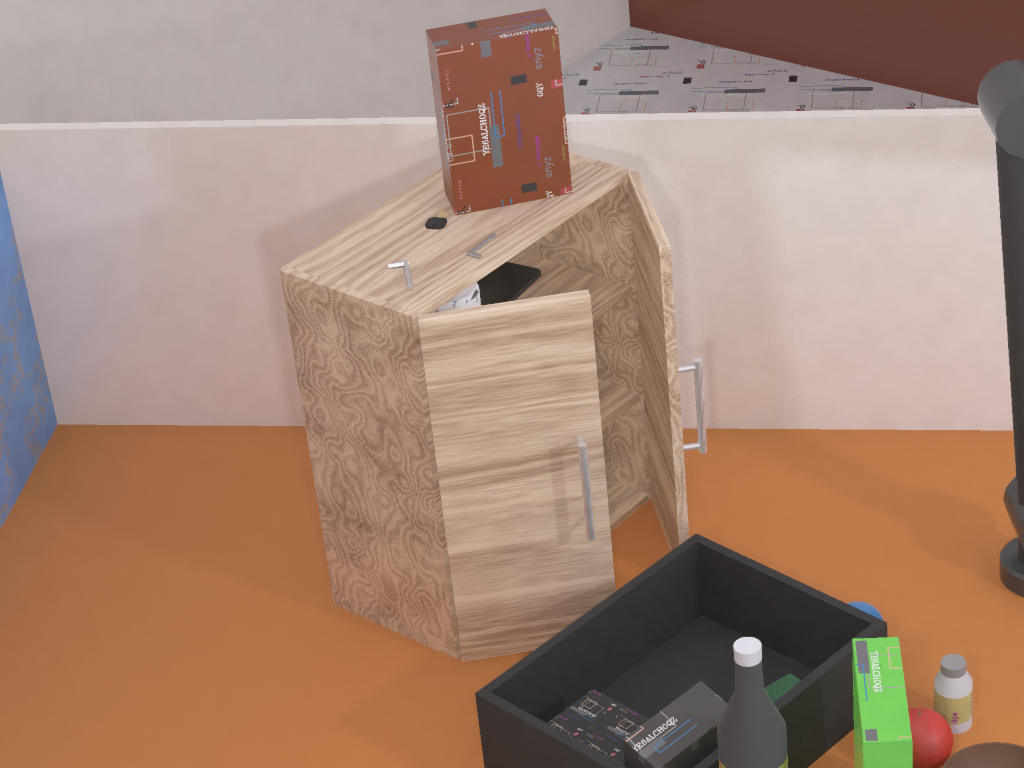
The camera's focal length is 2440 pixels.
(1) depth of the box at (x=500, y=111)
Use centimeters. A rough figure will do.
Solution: 300 centimetres
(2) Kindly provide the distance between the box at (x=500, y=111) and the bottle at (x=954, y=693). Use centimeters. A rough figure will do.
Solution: 89 centimetres
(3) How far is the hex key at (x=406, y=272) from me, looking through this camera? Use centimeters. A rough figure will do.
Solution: 293 centimetres
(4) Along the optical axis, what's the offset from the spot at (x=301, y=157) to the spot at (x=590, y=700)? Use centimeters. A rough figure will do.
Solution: -45 centimetres
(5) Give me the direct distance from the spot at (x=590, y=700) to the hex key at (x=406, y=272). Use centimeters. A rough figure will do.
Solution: 56 centimetres
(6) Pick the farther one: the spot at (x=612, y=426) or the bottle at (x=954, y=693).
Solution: the spot at (x=612, y=426)
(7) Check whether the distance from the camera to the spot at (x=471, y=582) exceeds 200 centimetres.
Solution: yes
